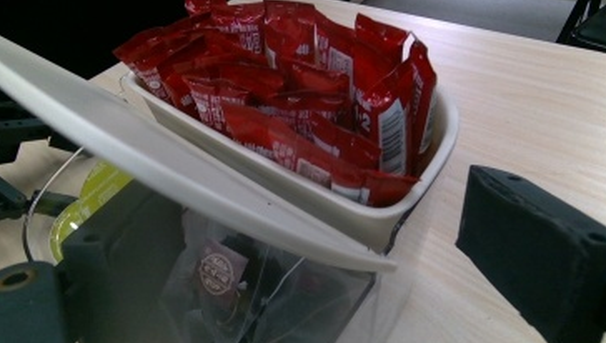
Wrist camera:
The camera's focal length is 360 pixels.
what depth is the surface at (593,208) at Roughly 9.9 inches.
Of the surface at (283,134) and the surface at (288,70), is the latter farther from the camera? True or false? True.
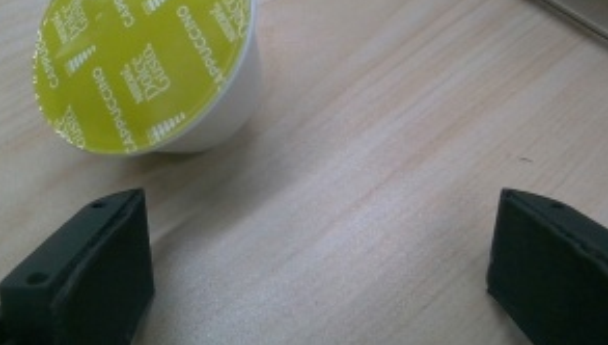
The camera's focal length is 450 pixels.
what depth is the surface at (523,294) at Roughly 3.3 inches.
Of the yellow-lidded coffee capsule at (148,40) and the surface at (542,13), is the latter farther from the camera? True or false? True.
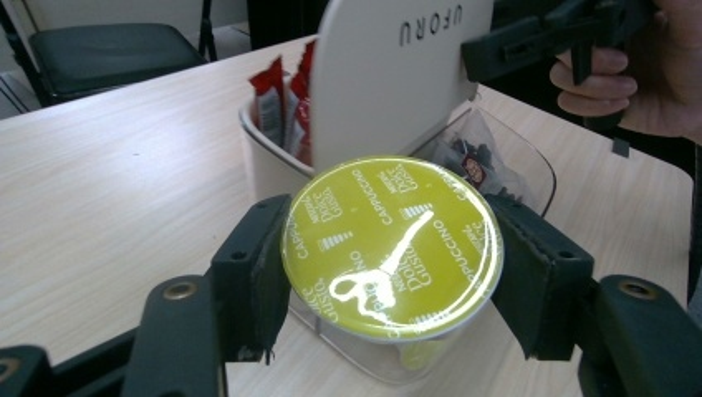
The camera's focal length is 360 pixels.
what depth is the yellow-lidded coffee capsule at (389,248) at Roughly 3.2 inches.
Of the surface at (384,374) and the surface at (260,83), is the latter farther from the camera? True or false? False.
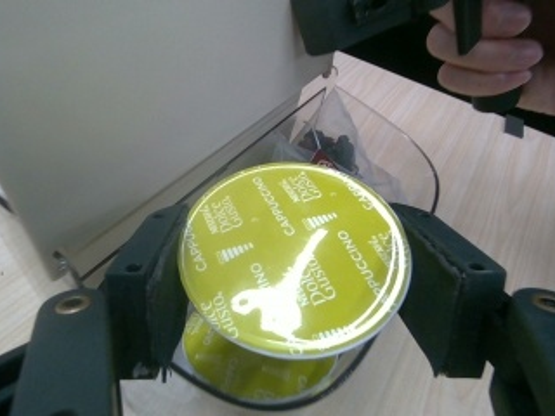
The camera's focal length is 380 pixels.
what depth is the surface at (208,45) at Roughly 4.4 inches.
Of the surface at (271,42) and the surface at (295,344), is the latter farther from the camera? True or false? False.
